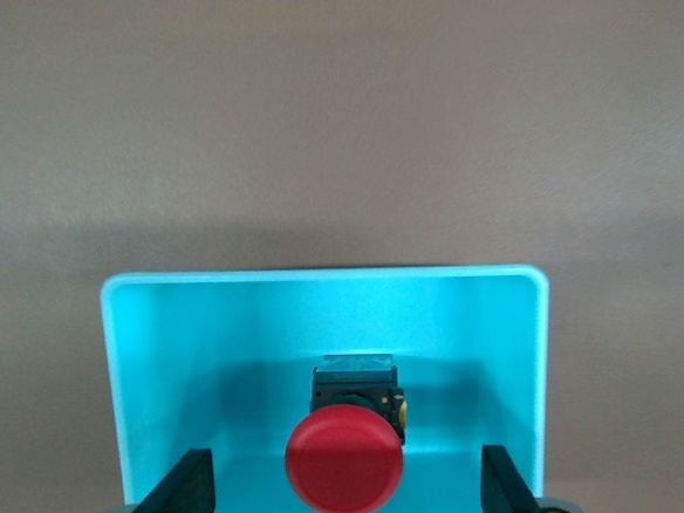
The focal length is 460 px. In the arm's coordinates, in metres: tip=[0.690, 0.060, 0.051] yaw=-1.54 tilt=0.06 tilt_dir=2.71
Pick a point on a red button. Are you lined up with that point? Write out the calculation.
Red button: pixel (346, 462)
Spot straight below the gripper: (349, 457)
Gap right in the picture ≈ 0.001 m
Gap up in the picture ≈ 0.008 m
Picture right, in the arm's axes = (cos(yaw), sin(yaw)) = (cos(-1.54), sin(-1.54)) = (0.031, -1.000)
Picture up, in the arm's axes = (-sin(yaw), cos(yaw)) = (1.000, 0.031)
Move = gap right × picture right + gap up × picture up = 0.001 × (0.031, -1.000) + 0.008 × (1.000, 0.031) = (0.008, -0.001) m
New position = tip + move = (0.690, 0.060) + (0.008, -0.001) = (0.698, 0.059) m
Distance to move = √(0.008² + (-0.001)²) = 0.008 m
Lined up (within 0.02 m)? 0.008 < 0.02, so yes
